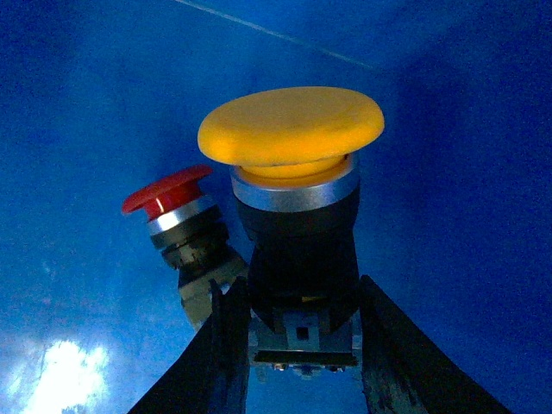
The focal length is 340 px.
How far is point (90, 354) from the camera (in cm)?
16.6
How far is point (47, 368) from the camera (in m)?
0.161
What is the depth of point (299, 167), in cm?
7.1
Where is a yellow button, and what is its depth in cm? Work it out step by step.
Pixel: (288, 133)
Endpoints: (198, 132), (381, 132)
Apparent size = 381 - 198 = 183 px
Real size ≈ 4.0 cm
Distance from the camera = focal length × real size / apparent size = 340 × 4.0 / 183 = 7.4 cm
